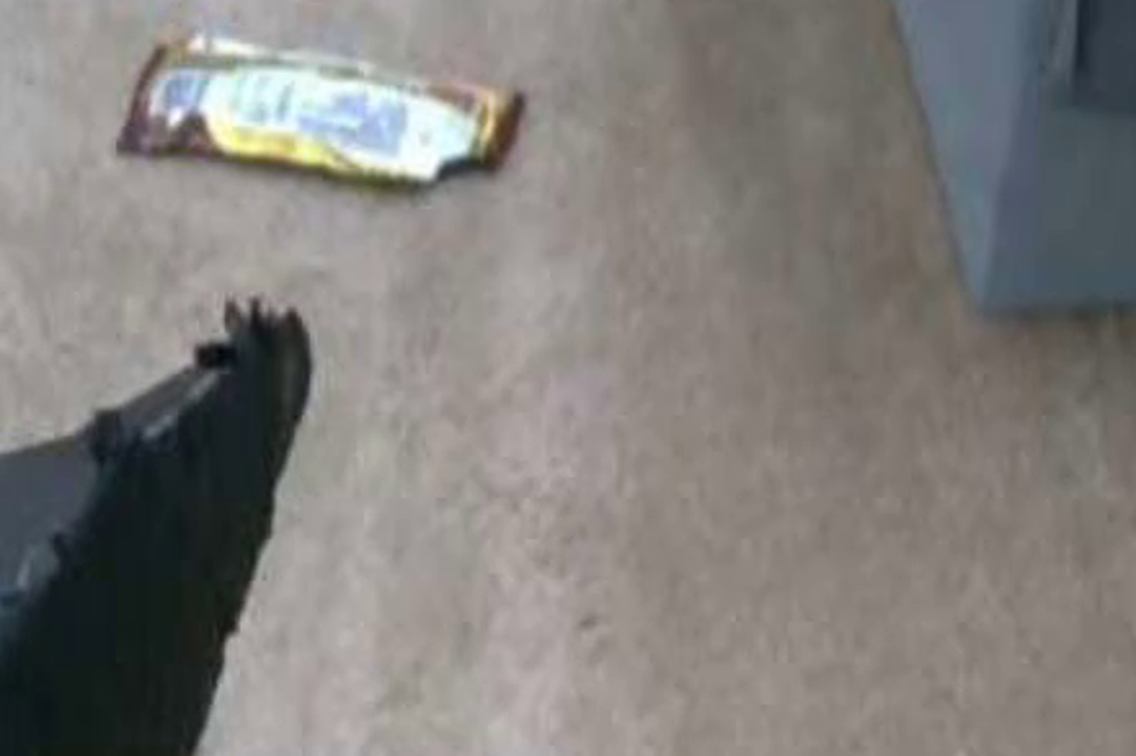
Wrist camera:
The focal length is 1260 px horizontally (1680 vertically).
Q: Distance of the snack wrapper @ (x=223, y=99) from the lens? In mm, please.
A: 671 mm
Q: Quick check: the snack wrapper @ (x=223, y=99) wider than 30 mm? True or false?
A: true
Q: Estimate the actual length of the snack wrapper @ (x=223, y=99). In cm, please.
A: 20.9 cm
